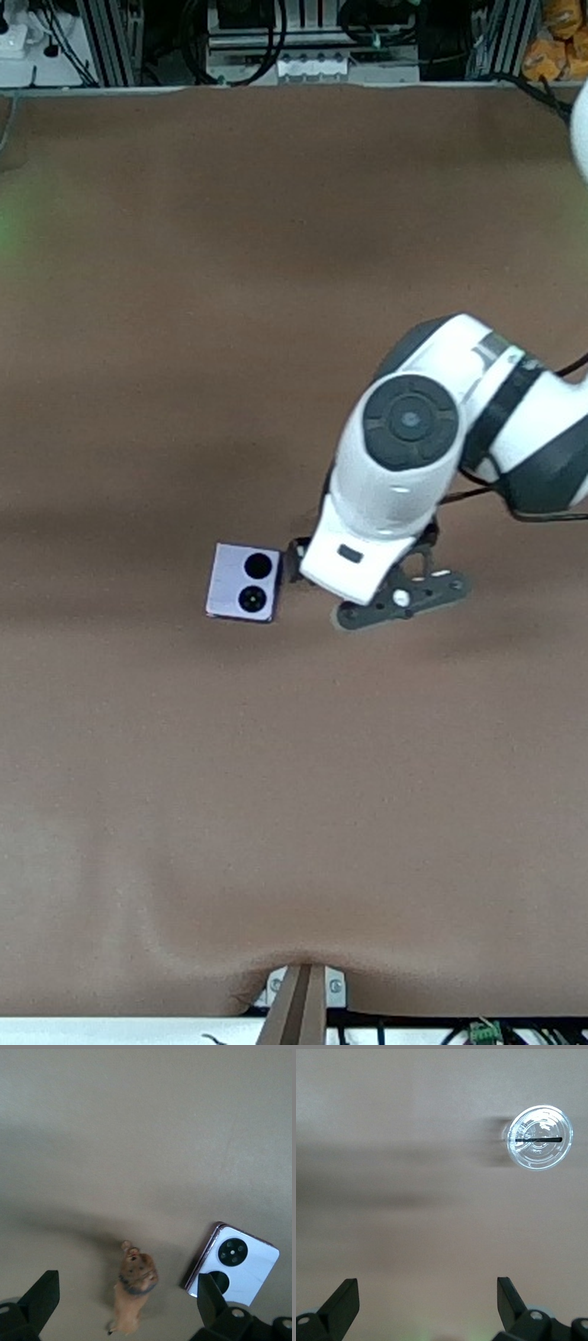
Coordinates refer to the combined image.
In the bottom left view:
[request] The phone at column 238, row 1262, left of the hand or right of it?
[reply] Right.
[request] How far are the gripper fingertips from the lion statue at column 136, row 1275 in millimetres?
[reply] I'd put it at 30mm.
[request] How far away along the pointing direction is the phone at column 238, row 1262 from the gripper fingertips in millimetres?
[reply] Around 82mm to go.
